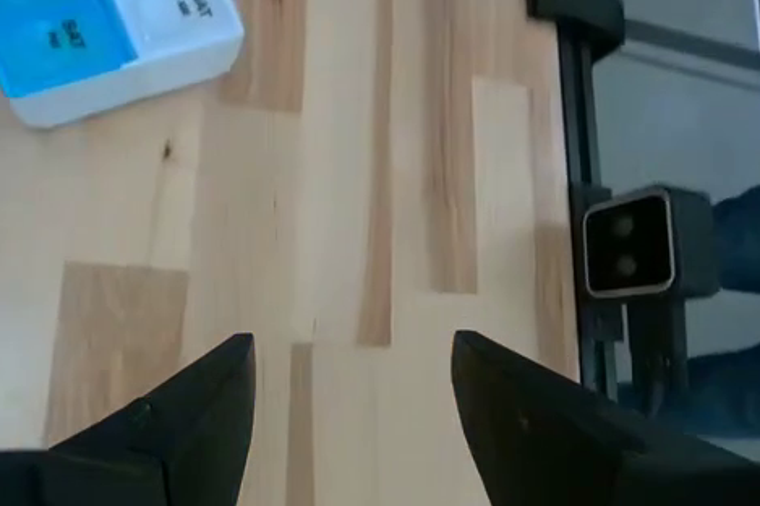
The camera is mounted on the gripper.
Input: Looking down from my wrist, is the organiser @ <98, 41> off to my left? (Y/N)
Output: Y
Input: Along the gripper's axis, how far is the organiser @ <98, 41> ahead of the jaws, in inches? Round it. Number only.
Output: 4
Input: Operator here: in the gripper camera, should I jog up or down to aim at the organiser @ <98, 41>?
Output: up
